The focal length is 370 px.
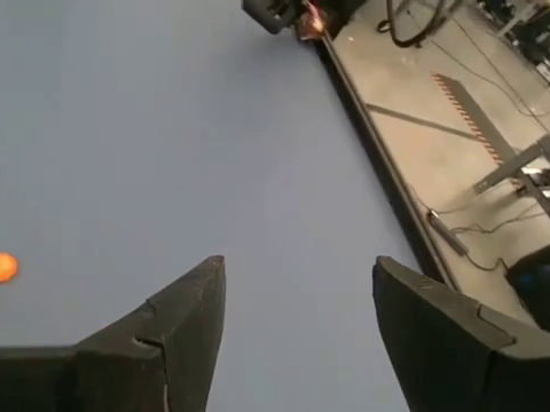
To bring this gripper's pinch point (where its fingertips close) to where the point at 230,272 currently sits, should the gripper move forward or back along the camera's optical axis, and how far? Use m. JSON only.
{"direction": "forward", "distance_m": 0.156}

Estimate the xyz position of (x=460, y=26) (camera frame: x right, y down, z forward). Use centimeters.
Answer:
(237.6, -230.5, 480.7)

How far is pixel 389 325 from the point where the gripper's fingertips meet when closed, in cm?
2.8

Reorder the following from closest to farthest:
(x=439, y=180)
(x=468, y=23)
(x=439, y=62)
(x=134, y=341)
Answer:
(x=134, y=341) < (x=439, y=180) < (x=439, y=62) < (x=468, y=23)

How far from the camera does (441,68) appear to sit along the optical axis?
360.8 centimetres

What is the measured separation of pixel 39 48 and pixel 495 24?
6.508m

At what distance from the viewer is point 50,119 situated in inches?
10.25

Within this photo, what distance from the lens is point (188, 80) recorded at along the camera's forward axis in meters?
0.359

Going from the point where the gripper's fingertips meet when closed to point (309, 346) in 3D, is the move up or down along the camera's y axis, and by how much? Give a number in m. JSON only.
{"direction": "down", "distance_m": 0.081}

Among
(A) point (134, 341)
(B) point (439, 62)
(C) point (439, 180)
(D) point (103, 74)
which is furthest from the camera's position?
(B) point (439, 62)

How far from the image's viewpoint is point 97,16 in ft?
1.135

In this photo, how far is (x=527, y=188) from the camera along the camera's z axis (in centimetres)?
254.5

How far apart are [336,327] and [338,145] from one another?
217 millimetres

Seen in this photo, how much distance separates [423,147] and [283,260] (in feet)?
7.980

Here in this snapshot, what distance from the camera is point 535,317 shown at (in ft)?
6.539

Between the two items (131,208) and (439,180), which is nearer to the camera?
(131,208)

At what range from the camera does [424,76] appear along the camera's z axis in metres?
3.260

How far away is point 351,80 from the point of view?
497 mm

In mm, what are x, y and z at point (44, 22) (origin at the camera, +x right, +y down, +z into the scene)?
(-197, -156, 309)

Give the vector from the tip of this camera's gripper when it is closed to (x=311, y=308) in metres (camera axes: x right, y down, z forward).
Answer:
(0.019, 0.059, 0.173)

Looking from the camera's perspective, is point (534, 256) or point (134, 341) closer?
point (134, 341)

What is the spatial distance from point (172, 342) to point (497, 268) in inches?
95.04

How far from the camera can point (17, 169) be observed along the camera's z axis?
0.752ft

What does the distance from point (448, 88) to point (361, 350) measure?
3.644 metres

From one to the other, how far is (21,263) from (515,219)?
2.950 metres

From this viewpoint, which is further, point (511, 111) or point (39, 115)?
point (511, 111)

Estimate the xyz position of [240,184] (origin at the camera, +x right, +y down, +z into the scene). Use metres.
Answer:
(-0.030, -0.018, 0.317)
